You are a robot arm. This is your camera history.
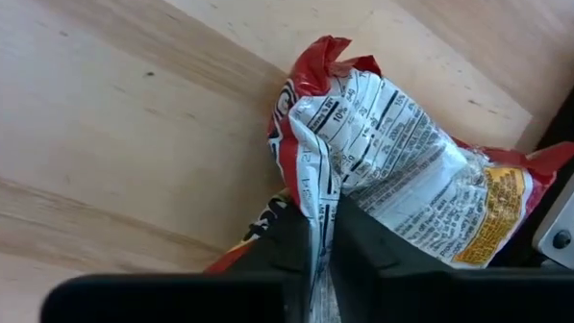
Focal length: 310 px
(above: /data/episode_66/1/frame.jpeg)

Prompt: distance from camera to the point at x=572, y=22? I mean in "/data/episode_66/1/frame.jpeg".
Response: about 14.0cm

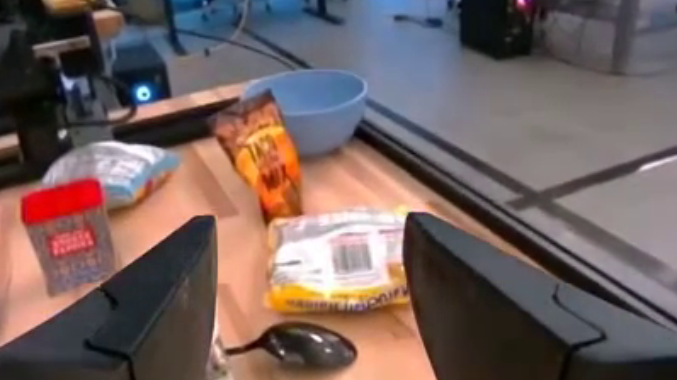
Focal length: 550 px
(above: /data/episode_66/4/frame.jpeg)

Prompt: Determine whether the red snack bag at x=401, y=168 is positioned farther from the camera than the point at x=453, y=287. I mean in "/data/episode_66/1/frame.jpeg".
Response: yep

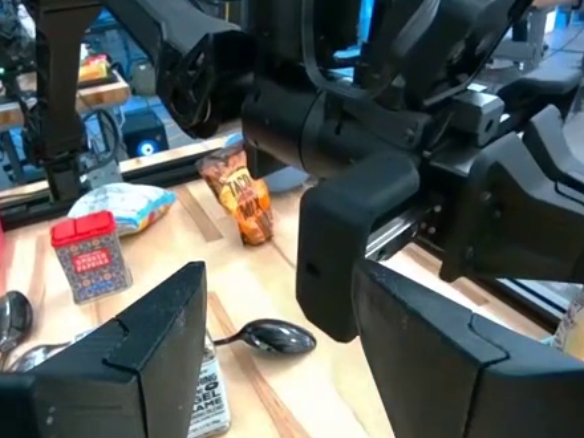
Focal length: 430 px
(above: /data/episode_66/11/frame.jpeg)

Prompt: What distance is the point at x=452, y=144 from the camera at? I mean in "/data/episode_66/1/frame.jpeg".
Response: about 10.2cm

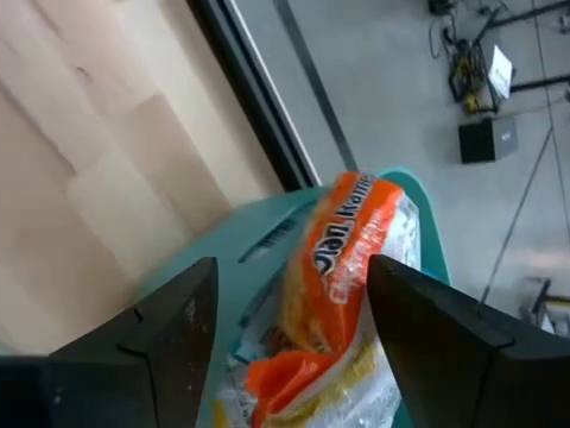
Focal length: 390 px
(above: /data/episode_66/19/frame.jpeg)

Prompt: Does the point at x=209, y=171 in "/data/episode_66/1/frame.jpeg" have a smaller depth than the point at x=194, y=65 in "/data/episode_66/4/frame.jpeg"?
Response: yep

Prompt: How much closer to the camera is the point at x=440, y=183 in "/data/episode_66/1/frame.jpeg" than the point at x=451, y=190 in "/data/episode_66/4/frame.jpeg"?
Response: 45.1cm

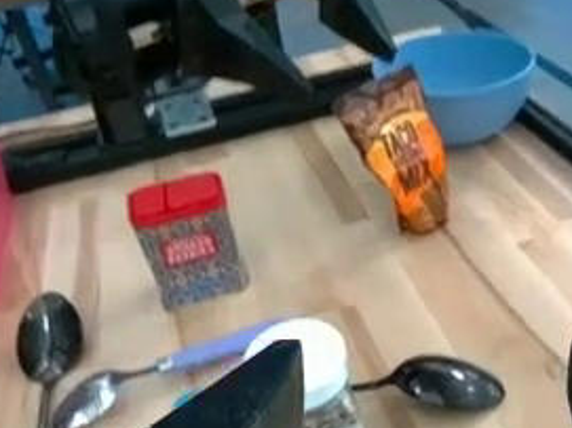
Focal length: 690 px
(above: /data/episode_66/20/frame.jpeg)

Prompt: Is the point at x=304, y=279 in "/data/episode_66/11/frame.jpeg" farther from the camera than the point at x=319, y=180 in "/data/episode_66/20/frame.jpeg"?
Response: nope

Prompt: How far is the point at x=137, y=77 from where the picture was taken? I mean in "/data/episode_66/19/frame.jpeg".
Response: about 23.2cm

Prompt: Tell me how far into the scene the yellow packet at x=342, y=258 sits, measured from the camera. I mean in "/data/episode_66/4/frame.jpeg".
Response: about 43.7cm

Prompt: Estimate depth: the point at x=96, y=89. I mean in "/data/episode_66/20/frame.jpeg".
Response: about 66.9cm

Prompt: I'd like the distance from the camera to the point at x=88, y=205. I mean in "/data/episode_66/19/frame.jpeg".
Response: about 21.3cm

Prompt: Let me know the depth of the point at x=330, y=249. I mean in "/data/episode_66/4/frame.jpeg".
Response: about 44.1cm

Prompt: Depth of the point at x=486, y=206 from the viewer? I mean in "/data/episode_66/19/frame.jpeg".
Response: about 307.5cm

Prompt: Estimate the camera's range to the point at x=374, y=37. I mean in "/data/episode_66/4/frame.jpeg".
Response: about 424.6cm

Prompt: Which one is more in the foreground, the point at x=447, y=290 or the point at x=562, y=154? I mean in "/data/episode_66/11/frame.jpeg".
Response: the point at x=562, y=154

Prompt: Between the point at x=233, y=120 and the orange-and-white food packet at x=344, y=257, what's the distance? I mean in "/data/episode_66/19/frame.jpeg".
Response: about 19.5cm

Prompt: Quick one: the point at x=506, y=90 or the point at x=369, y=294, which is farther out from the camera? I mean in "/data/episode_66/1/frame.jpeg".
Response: the point at x=506, y=90

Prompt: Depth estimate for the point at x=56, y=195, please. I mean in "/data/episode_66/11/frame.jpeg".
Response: about 63.0cm

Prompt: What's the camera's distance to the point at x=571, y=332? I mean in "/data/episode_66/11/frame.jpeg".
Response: about 19.2cm

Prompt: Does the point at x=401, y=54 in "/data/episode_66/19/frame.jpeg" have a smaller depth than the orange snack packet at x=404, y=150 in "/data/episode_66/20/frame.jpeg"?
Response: nope

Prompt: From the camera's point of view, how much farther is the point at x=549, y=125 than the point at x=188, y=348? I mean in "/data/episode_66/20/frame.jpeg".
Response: about 15.7cm

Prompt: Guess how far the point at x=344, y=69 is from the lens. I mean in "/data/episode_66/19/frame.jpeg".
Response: about 185.2cm

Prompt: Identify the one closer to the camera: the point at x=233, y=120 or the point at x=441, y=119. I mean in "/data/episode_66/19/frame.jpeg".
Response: the point at x=233, y=120

